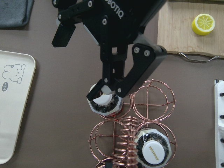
1. Tell me whether the white cap near (x=103, y=99) is closer to the camera than the surface at (x=208, y=105).
Yes
2. Next, the distance between the surface at (x=33, y=160) and the white cap near (x=103, y=99). I need it in inches.
Approximately 11.0 inches
3. What is the Euclidean distance between the surface at (x=33, y=159) and the surface at (x=208, y=105) in inches?
Approximately 19.7 inches
4. Estimate the distance from the camera to the surface at (x=99, y=12). I need it in inches.
Approximately 6.3 inches
5. how far away is the surface at (x=99, y=12) from the surface at (x=54, y=59)
I need it in inches.
Approximately 14.3 inches
6. Does the camera see the surface at (x=33, y=159) from a shorter distance than the surface at (x=116, y=8)?
No
